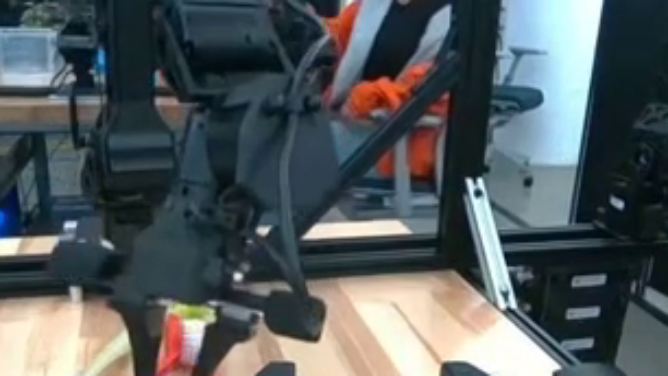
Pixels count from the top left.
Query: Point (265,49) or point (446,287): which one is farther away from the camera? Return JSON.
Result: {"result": "point (446,287)"}
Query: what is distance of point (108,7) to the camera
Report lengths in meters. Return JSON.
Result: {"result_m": 0.619}
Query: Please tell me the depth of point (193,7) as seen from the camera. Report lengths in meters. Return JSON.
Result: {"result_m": 0.450}
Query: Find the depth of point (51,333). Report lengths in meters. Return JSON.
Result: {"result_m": 0.620}
